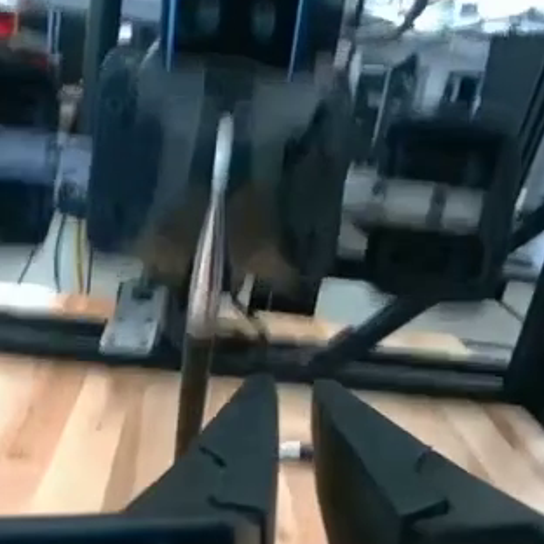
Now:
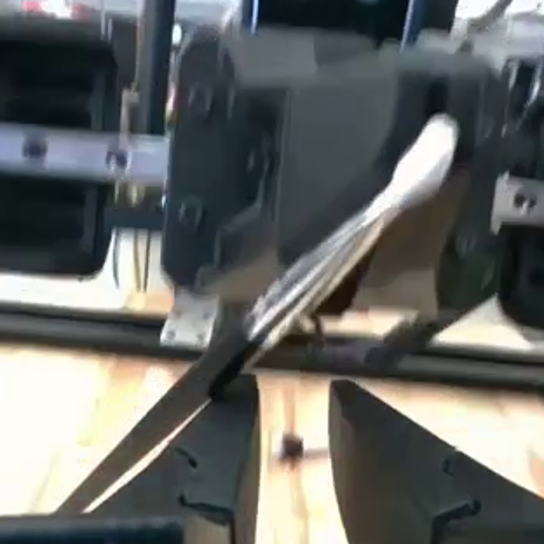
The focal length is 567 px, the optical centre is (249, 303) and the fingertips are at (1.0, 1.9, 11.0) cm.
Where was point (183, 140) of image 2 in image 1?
[103, 146]
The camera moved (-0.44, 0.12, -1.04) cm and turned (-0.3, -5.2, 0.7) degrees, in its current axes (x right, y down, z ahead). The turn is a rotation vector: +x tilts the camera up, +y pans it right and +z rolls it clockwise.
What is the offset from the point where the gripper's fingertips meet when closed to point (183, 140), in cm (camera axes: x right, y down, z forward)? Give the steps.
Match in image 1: (103, 146)
Lens distortion: small
Corrected for the turn = (103, 146) rotated by (0.3, 5.2, -0.7) degrees = (155, 147)
Shift in x = 155 - 183 = -28 px
Pixels from centre = 155 - 249 = -94 px
Depth = (focal length * move right - pixels from centre * move ahead) / shift = (567 * (-0.44) - (-94) * (-1.04)) / (-28) = (-249.48 - 97.76) / (-28) = -347.24 / (-28) = 12.4 cm
Right of the camera = (x - centre x) * depth / focal length = (183 - 249) * 12.4 / 567 = -1.4 cm
Down from the camera = (y - centre y) * depth / focal length = (140 - 303) * 12.4 / 567 = -3.6 cm
From the fingertips = (right, down, depth) - fingertips = (-1.4, -3.6, 12.4) - (1.0, 1.9, 11.0) = (-2.4, -5.5, 1.4) cm
Between the fingers? no
